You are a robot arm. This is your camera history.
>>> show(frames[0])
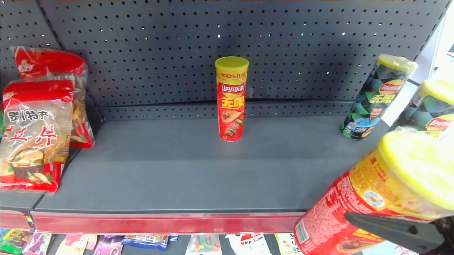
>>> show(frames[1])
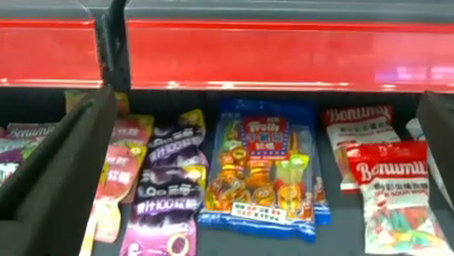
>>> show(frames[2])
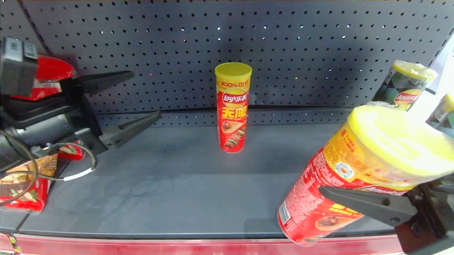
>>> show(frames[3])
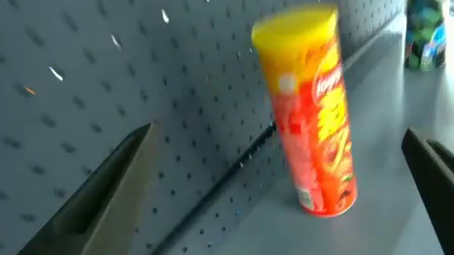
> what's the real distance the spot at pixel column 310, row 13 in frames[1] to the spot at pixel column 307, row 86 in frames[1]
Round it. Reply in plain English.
The actual distance between the spot at pixel column 310, row 13 in frames[1] and the spot at pixel column 307, row 86 in frames[1] is close to 0.04 m.
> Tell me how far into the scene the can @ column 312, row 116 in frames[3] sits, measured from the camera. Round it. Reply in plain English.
The depth at the can @ column 312, row 116 in frames[3] is 0.25 m.
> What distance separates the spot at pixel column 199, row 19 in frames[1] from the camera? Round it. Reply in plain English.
The depth at the spot at pixel column 199, row 19 in frames[1] is 0.20 m.
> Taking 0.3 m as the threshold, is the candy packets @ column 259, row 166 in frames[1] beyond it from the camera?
Yes
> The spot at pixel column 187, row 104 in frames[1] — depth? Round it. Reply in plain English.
Looking through the camera, the spot at pixel column 187, row 104 in frames[1] is about 0.58 m away.
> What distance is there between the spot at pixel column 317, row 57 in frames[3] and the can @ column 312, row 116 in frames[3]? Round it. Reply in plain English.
In the real scene, the spot at pixel column 317, row 57 in frames[3] and the can @ column 312, row 116 in frames[3] are separated by 0.05 m, point to point.
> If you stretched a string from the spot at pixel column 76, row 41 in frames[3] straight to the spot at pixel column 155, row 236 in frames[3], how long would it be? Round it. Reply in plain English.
Measured point to point, the spot at pixel column 76, row 41 in frames[3] and the spot at pixel column 155, row 236 in frames[3] are 0.15 m apart.
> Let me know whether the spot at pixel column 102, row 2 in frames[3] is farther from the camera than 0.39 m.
No
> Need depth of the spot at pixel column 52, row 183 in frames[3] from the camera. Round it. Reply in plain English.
From the lens, the spot at pixel column 52, row 183 in frames[3] is about 0.20 m away.
